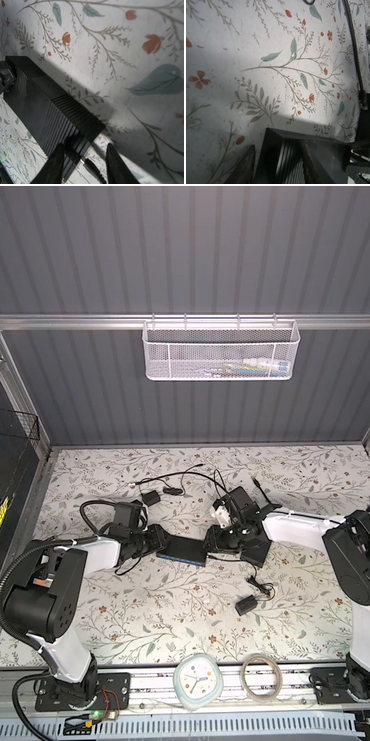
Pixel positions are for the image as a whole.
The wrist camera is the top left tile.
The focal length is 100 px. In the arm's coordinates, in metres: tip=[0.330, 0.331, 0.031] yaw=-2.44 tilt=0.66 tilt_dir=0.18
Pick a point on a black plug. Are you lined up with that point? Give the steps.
Black plug: at (90, 164)
Going straight down, the gripper lands at: (83, 148)
Gap right in the image ≈ -0.003 m
Gap up in the image ≈ -0.031 m
Image right, in the arm's axes = (cos(yaw), sin(yaw)) = (cos(-2.44), sin(-2.44)) = (-0.764, -0.645)
Image up, in the arm's axes = (-sin(yaw), cos(yaw)) = (0.645, -0.764)
Move = gap right × image right + gap up × image up = -0.003 × (-0.764, -0.645) + (-0.031) × (0.645, -0.764) = (-0.018, 0.026) m
Target = tip + move = (0.330, 0.331) + (-0.018, 0.026) = (0.312, 0.357) m
Distance to move = √((-0.018)² + 0.026²) = 0.032 m
Lined up (within 0.02 m)? 0.032 ≥ 0.02, so no
